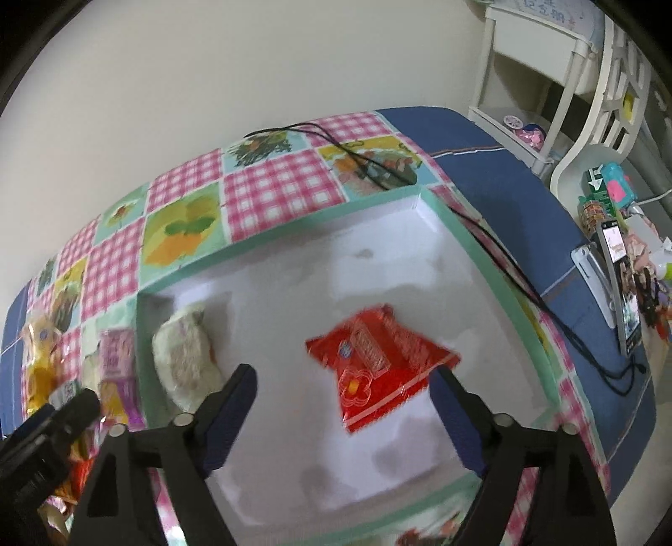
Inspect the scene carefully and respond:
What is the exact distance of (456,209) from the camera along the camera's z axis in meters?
0.244

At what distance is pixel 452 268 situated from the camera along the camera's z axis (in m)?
0.210

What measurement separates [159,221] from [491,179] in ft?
1.398

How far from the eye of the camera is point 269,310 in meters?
0.199

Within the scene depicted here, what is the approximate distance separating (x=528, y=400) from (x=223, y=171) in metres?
0.410

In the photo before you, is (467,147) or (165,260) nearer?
(165,260)

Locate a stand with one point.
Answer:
(594,285)

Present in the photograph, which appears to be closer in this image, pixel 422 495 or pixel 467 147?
pixel 422 495

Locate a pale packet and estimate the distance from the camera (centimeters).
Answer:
(185,361), 16.3 centimeters

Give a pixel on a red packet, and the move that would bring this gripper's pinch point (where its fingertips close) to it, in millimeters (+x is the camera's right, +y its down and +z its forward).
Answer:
(378, 366), offset (19, 0, 3)

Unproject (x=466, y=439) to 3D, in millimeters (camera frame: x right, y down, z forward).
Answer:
(41, 47, 68)

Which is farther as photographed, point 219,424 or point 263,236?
point 263,236

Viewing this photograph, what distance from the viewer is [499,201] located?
0.829ft

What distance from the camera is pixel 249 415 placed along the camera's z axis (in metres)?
0.163

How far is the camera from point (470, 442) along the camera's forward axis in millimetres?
65

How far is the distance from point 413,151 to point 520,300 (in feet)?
0.733

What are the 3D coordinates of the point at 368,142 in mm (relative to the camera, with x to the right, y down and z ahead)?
(37, -203, 298)

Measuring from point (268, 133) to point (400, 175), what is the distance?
211 millimetres

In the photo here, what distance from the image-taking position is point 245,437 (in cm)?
15.6

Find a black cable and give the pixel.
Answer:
[361,160]

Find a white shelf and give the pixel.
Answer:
(546,84)

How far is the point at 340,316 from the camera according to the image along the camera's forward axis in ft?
0.640
